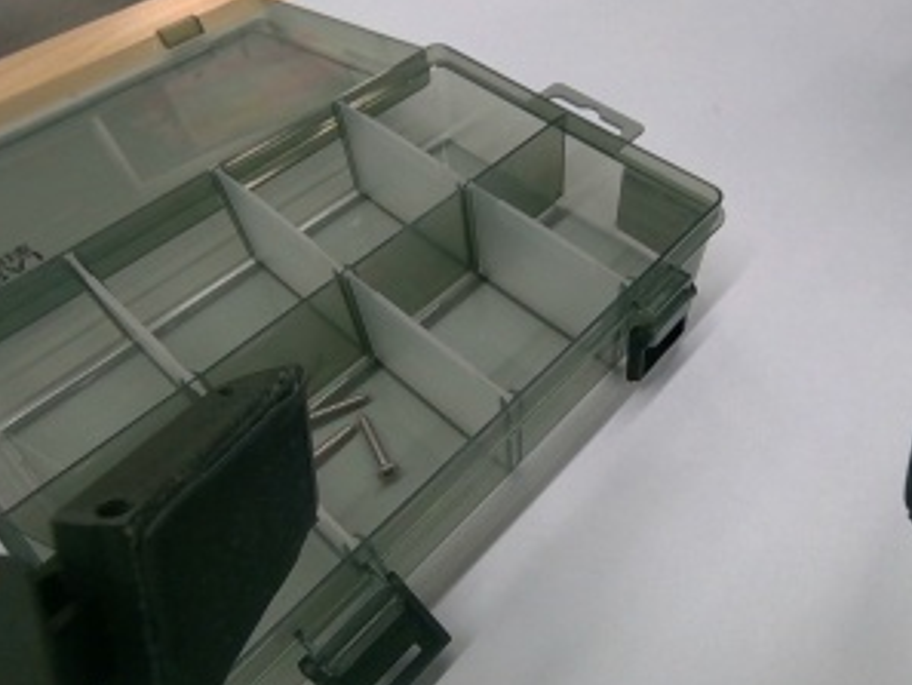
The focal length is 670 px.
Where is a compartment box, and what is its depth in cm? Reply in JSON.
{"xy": [308, 201], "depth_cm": 25.1}
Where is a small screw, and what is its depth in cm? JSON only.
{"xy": [366, 425], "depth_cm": 19.9}
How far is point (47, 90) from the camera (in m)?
0.277
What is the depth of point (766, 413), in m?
0.206
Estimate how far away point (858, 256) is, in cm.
24.5
